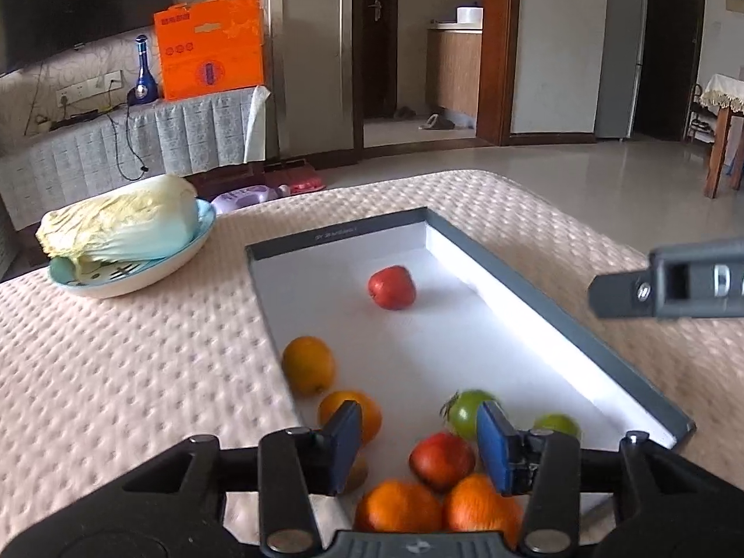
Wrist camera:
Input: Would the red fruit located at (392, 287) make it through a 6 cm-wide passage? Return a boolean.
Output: true
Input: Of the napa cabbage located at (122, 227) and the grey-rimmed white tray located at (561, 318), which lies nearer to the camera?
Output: Pretty sure it's the grey-rimmed white tray.
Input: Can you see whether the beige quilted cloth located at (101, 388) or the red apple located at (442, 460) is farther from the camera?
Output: I'd go with the beige quilted cloth.
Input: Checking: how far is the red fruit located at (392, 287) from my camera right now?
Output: Close to 32.0 cm.
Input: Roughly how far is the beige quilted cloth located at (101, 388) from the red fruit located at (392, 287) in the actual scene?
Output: ~23.7 cm
